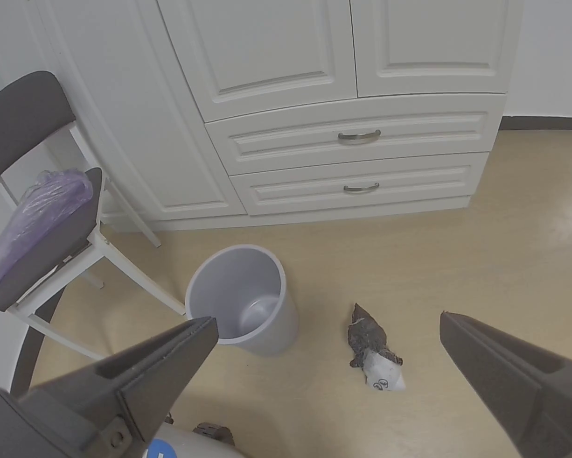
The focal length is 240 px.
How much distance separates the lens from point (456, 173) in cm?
61.0

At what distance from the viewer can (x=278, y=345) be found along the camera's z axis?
0.57 m

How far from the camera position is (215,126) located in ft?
1.97

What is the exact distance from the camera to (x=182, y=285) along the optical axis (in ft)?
2.81

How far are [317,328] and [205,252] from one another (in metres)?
0.51

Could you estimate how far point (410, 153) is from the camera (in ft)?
1.91

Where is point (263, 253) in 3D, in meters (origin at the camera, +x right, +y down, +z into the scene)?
(-0.051, 0.055, 0.555)

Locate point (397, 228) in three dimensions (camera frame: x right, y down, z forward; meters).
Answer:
(0.378, 0.002, 0.769)

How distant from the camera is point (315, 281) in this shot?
2.420ft

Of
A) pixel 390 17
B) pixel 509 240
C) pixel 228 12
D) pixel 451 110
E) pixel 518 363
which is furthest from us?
pixel 509 240

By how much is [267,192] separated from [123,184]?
562 millimetres

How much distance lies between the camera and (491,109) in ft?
1.41

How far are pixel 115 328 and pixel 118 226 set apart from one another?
1.631 feet

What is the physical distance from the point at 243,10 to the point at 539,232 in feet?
3.63

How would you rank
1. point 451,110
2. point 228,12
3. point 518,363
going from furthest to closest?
point 451,110 > point 228,12 > point 518,363

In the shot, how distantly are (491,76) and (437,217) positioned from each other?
1.630ft

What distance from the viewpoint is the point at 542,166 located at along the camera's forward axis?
0.72 m

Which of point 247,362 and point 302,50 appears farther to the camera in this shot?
point 247,362

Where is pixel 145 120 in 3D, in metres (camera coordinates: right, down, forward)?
(-0.410, -0.292, 0.606)

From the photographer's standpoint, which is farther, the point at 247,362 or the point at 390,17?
the point at 247,362

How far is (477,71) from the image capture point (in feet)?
1.23

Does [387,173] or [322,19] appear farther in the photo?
[387,173]

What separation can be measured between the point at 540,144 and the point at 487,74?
3.188ft
